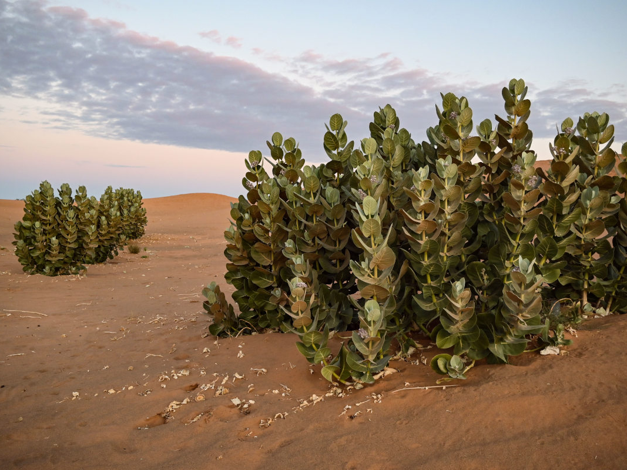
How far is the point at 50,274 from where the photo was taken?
11.5 meters

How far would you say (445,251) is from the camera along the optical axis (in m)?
3.48

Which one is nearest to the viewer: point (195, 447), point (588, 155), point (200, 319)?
point (195, 447)

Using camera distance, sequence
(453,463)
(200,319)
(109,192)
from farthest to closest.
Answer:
(109,192) > (200,319) > (453,463)

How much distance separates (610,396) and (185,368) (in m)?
3.35

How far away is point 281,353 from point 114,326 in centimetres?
345

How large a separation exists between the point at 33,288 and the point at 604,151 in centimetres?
1024

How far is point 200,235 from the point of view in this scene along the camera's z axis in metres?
26.2

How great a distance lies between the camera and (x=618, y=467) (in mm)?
2189

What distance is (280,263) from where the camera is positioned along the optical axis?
465cm

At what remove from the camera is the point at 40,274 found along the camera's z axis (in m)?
11.4

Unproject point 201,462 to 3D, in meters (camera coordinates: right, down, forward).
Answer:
(-0.64, 1.31, 2.79)

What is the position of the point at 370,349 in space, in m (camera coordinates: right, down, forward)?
(0.37, 0.75, 3.16)

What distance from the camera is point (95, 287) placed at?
33.6 feet

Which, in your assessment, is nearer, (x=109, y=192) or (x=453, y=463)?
(x=453, y=463)

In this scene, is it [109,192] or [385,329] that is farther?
[109,192]

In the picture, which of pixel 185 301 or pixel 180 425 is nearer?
pixel 180 425

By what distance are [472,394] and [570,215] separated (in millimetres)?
1625

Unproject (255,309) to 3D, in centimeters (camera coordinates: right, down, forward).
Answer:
(-61, 78, 510)

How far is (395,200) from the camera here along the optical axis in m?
3.81

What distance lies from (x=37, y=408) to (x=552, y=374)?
3936 mm

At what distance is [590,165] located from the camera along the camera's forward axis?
4.09 meters

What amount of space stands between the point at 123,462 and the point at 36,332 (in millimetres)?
4394
